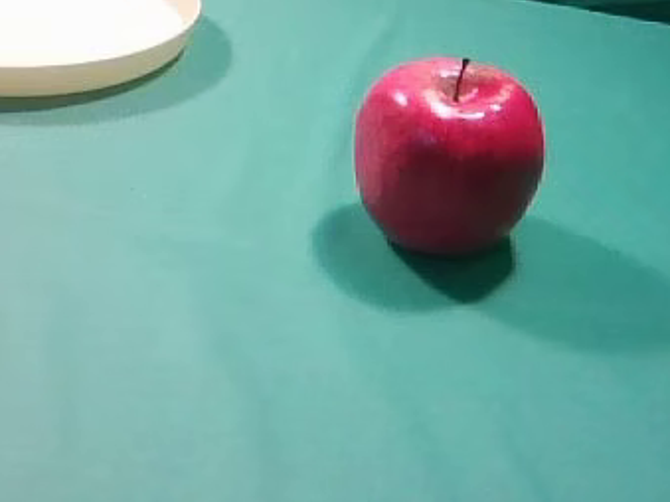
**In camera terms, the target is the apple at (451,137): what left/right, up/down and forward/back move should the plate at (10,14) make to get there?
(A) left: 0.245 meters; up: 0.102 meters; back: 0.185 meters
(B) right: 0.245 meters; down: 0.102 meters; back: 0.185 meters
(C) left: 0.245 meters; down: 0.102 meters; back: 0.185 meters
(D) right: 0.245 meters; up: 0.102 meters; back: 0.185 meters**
(B)

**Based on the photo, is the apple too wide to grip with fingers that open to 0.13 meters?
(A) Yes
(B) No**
(B)

